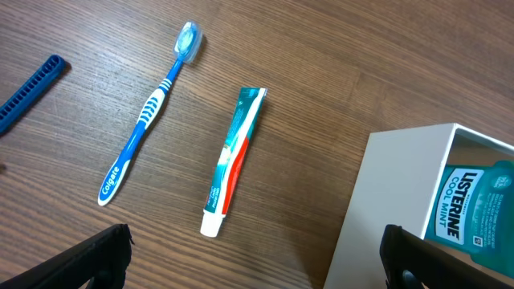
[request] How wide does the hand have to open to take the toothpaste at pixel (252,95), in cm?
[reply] ~2.1 cm
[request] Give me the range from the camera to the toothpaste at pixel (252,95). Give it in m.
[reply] ~0.243 m
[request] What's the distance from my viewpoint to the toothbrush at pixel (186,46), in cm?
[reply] ~23.2 cm
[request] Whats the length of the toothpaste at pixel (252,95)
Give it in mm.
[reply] ~143 mm
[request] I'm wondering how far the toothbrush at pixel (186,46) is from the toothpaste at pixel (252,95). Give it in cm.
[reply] ~7.3 cm
